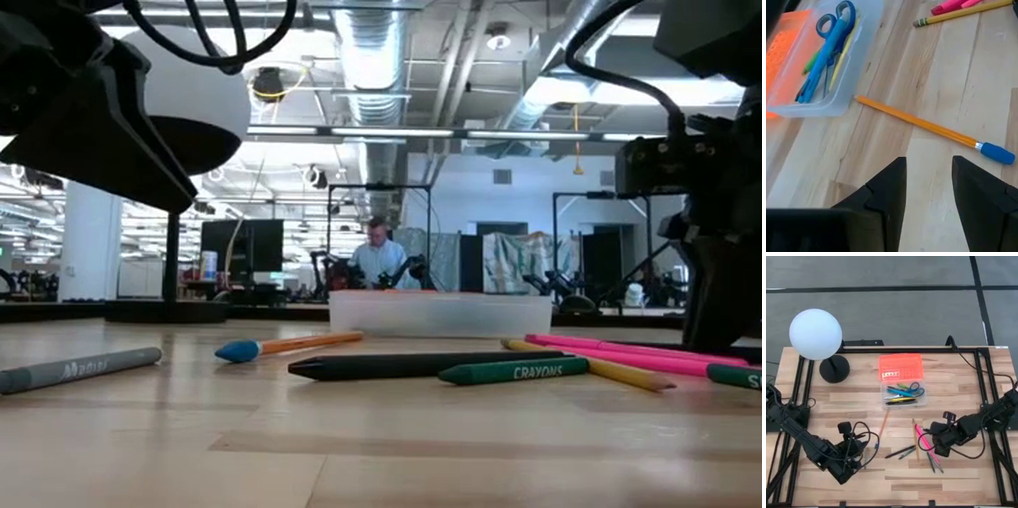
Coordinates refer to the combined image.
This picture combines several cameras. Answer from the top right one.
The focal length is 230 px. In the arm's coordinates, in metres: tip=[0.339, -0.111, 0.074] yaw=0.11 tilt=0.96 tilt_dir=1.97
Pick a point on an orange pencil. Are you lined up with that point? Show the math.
Orange pencil: pixel (930, 127)
Where the gripper would land, going straight down: (965, 205)
Offset right in the picture ≈ -0.021 m
Offset up in the picture ≈ 0.072 m
Picture right, in the arm's axes = (cos(yaw), sin(yaw)) = (cos(0.11), sin(0.11)) = (0.994, 0.110)
Picture up, in the arm's axes = (-sin(yaw), cos(yaw)) = (-0.110, 0.994)
Move = offset right × picture right + offset up × picture up = -0.021 × (0.994, 0.110) + 0.072 × (-0.110, 0.994) = (-0.029, 0.069) m
Target = tip + move = (0.339, -0.111) + (-0.029, 0.069) = (0.310, -0.042) m
Length of the move = √((-0.029)² + 0.069²) = 0.075 m
Lined up (within 0.02 m)? 0.075 ≥ 0.02, so no
